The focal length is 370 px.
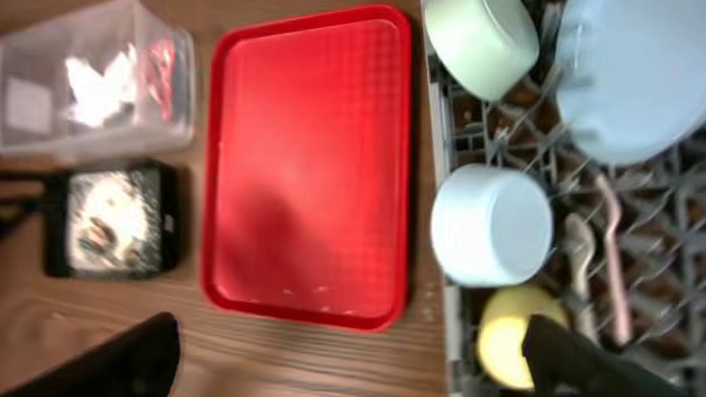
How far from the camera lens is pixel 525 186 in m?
0.32

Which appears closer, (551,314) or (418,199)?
(551,314)

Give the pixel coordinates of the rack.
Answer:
(670, 276)

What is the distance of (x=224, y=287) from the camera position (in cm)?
52.7

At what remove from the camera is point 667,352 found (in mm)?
344

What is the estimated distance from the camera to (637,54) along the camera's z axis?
0.942 feet

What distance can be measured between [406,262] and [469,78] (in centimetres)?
21.7

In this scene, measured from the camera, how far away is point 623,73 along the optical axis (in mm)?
294

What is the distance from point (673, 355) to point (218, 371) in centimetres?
53.8

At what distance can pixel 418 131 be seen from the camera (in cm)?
44.6

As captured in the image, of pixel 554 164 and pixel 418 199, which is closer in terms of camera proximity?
pixel 554 164

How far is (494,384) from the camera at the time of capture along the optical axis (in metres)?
0.37

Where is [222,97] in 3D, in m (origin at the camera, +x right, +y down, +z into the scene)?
(-0.198, -0.153, 0.547)

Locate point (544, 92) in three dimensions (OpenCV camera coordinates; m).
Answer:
(0.200, -0.110, 0.378)

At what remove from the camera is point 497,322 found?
0.32 metres

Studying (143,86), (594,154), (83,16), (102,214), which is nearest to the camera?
(594,154)

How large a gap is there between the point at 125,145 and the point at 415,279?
480 millimetres

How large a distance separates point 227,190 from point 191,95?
167 millimetres
